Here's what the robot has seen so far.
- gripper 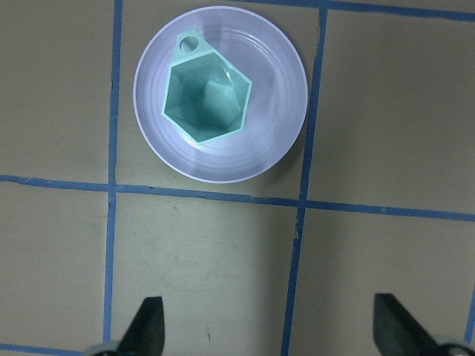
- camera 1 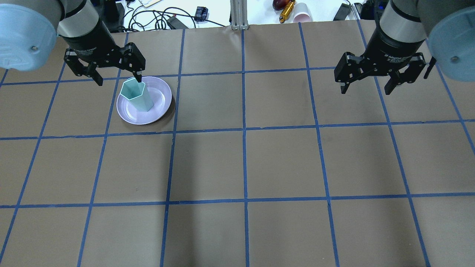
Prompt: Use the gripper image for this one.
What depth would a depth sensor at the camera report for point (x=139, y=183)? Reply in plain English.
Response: Point (x=139, y=183) sits about 43.9 centimetres away.

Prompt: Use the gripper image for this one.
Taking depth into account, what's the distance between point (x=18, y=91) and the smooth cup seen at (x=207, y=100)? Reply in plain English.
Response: That's roughly 23.5 centimetres.

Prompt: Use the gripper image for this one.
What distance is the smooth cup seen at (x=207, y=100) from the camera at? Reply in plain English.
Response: Close to 41.7 centimetres.

